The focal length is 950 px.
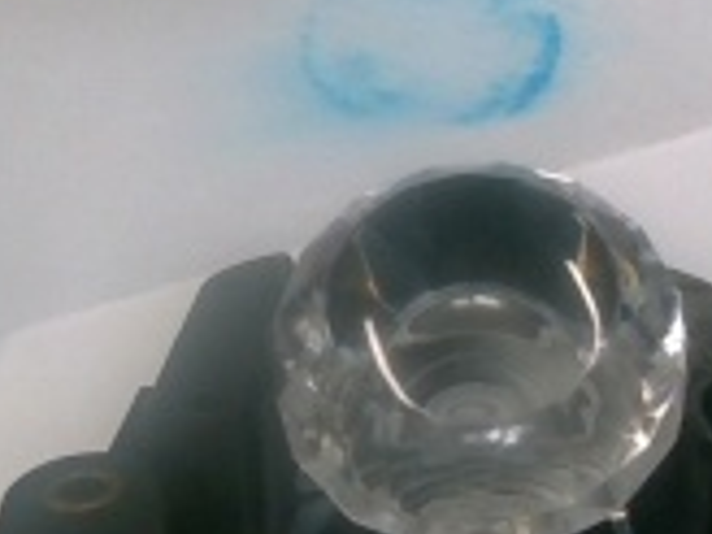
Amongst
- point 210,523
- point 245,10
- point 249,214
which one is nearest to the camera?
point 210,523

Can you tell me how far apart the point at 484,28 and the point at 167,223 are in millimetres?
69

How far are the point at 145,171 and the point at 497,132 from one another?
0.06m

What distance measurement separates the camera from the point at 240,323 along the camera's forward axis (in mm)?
92

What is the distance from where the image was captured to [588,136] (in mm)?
164

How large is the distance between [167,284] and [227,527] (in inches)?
3.31

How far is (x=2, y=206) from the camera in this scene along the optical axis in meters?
0.17

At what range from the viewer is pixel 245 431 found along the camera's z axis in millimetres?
78

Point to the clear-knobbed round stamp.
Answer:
(479, 362)

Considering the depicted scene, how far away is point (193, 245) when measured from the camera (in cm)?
16.0

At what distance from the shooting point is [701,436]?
8.0 cm

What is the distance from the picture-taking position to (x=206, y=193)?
16.5cm

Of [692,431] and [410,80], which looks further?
[410,80]

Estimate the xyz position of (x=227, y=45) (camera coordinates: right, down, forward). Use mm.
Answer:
(-24, -42, 183)

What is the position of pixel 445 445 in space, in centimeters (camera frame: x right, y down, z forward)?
(0.8, 1.5, 8.0)

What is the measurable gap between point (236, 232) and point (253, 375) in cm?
7.9

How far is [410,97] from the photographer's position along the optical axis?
17.2 centimetres
